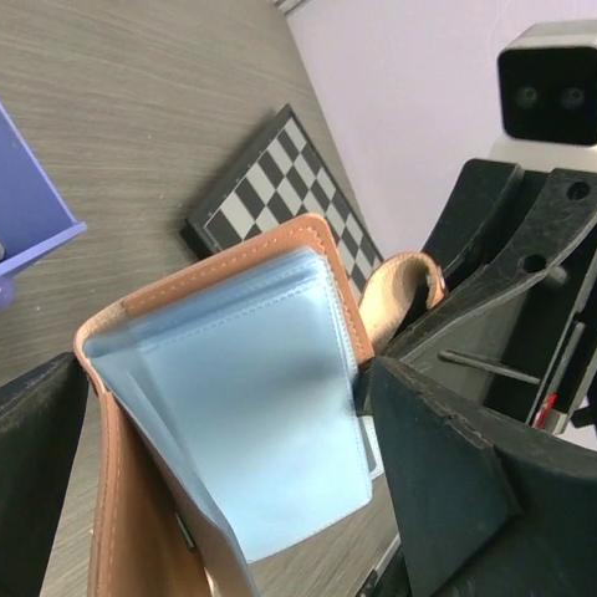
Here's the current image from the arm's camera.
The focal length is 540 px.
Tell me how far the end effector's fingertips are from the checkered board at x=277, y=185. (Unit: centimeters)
44cm.

